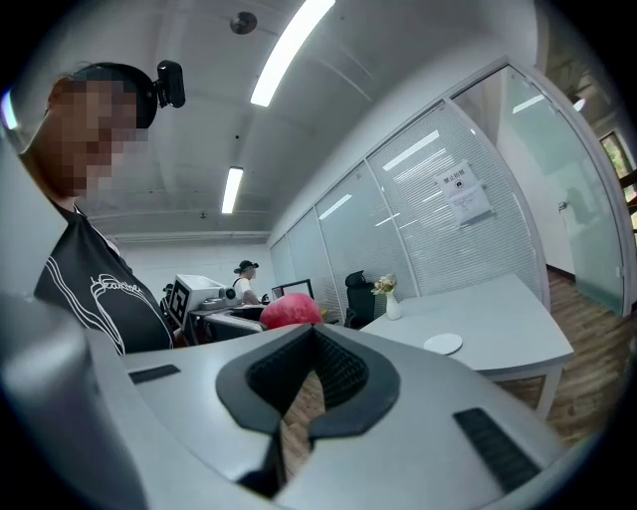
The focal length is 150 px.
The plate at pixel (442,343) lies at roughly 45 centimeters from the camera.
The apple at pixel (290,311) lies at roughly 16 centimeters from the camera.
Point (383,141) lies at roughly 139 centimeters from the camera.
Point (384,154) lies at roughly 144 centimeters from the camera.
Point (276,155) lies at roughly 272 centimeters from the camera.
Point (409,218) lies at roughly 132 centimeters from the camera.
